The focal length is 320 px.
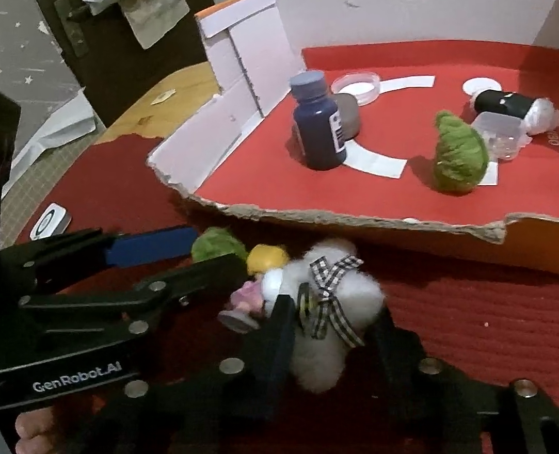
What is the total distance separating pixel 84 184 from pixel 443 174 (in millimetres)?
429

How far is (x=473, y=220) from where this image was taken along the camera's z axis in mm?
130

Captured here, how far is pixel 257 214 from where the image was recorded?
5.20 inches

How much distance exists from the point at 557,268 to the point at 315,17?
0.953 ft

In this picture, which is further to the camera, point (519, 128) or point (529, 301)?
point (519, 128)

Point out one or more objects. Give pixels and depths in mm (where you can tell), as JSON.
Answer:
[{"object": "checked ribbon", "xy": [330, 307], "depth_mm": 101}, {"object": "dark blue bottle", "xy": [317, 126], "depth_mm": 174}, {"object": "green fuzzy ball", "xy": [459, 152], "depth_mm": 126}, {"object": "shallow clear dish", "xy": [356, 85]}, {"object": "small clear plastic container", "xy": [502, 134]}]

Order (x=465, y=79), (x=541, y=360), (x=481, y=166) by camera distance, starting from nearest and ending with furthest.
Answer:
(x=541, y=360), (x=481, y=166), (x=465, y=79)

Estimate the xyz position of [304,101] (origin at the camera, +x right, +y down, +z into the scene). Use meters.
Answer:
(0.013, -0.070, 0.168)

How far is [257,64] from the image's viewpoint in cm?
26.3

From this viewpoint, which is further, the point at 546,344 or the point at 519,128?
the point at 519,128

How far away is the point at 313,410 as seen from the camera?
11.3cm

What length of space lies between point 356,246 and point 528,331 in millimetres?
92

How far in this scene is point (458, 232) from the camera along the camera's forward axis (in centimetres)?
8.3

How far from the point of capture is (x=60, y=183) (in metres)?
0.452

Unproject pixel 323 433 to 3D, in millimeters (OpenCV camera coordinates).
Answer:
(14, 81, 105)

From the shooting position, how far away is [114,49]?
97.3 centimetres

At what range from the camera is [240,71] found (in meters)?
0.253

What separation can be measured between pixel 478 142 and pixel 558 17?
171mm
